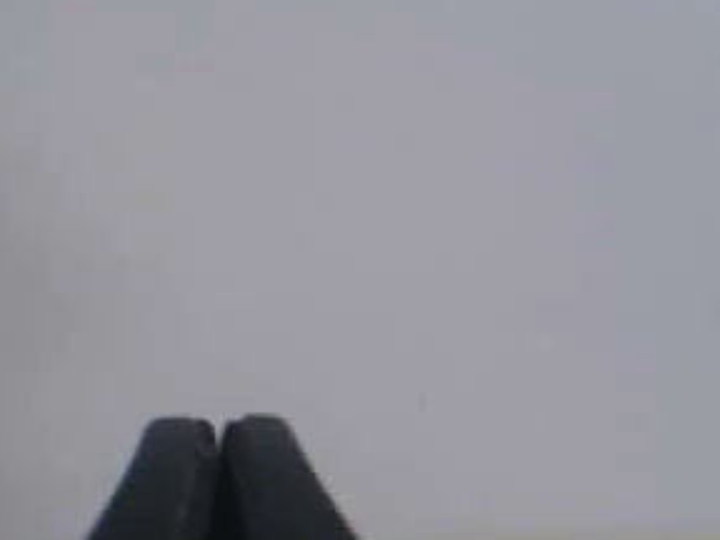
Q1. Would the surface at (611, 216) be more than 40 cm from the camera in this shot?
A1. yes

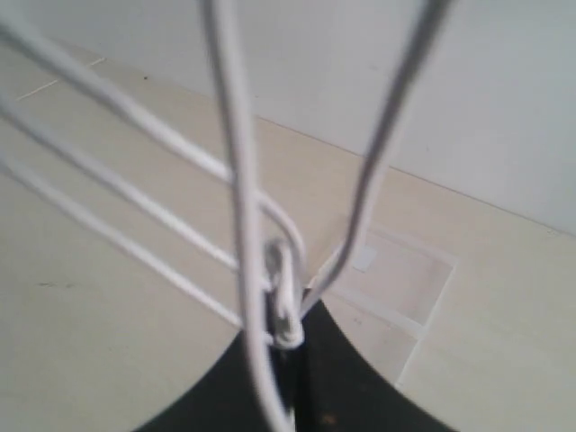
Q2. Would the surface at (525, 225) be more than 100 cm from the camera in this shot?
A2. no

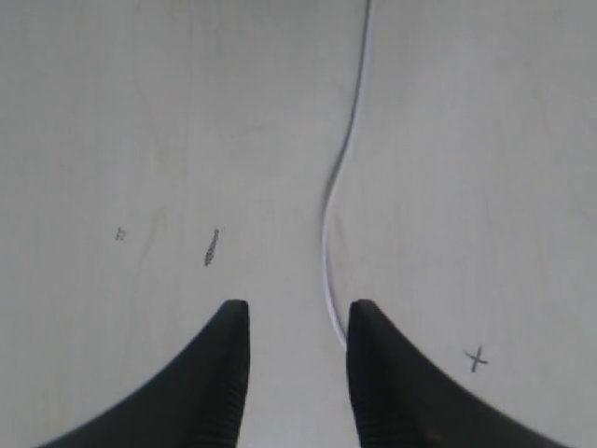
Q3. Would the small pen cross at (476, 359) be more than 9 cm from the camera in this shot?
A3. yes

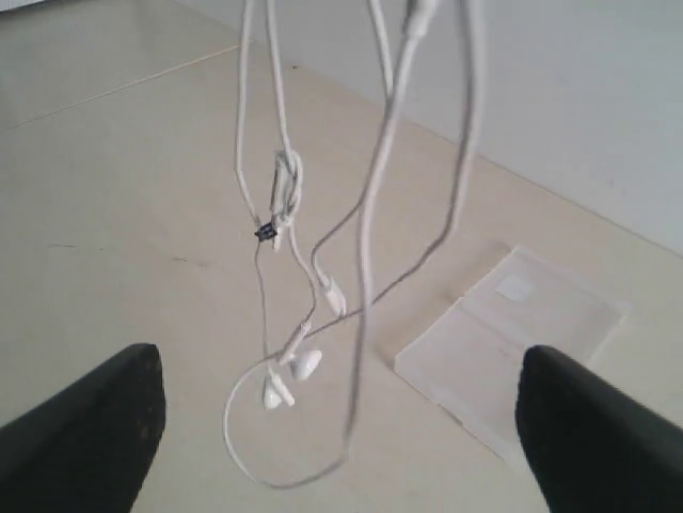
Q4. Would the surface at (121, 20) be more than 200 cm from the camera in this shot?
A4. no

